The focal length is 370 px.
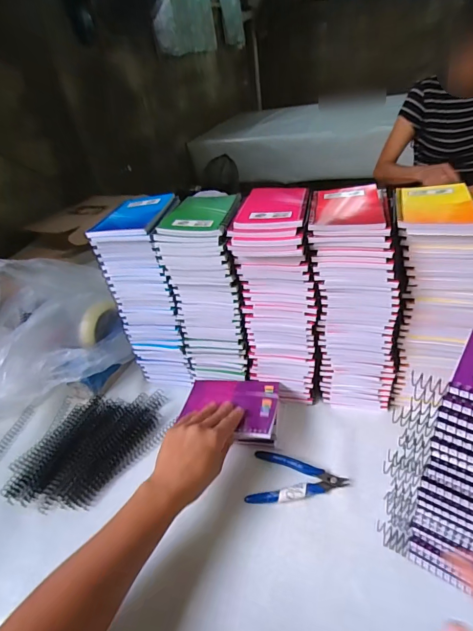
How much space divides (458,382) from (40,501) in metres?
0.50

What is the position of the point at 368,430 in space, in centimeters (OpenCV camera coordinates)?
(18.3, 15.9, 51.5)

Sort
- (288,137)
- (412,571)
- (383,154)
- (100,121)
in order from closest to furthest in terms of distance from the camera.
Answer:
(412,571)
(383,154)
(100,121)
(288,137)

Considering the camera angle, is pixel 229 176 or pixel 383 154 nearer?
pixel 383 154

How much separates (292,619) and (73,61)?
5.796 feet

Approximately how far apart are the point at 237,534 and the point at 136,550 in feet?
0.39

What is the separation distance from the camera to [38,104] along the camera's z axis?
4.261ft

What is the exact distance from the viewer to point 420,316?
18.14 inches

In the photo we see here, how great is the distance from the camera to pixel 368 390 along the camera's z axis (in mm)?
529

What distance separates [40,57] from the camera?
51.20 inches

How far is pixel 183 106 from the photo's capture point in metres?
2.24

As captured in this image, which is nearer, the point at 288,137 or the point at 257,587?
the point at 257,587

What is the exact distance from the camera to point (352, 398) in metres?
0.55

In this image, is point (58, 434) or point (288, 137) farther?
point (288, 137)

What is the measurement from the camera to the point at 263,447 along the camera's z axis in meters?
0.51

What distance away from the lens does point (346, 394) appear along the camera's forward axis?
54.5 cm

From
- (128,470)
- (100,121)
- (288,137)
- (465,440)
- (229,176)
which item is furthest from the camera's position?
(288,137)

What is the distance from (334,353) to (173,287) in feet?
0.77

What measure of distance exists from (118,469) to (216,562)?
0.18 m

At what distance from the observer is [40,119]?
1312mm

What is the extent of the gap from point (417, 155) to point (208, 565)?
1.40 meters

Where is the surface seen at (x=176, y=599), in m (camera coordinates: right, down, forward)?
(-0.061, 0.289, 0.380)

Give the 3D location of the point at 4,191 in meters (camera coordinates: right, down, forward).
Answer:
(-0.748, -0.398, 1.202)
